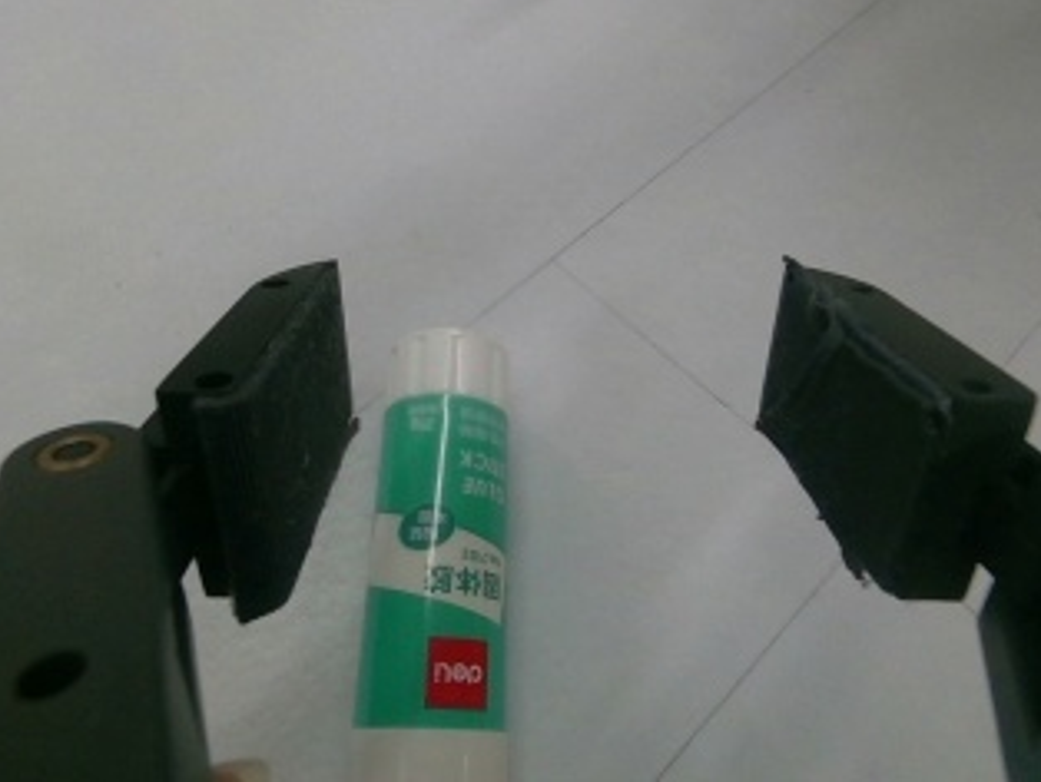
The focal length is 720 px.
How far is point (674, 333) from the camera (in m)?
0.167
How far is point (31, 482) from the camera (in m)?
0.074
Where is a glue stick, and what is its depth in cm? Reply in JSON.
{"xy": [429, 707], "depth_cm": 10.9}
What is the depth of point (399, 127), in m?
0.198
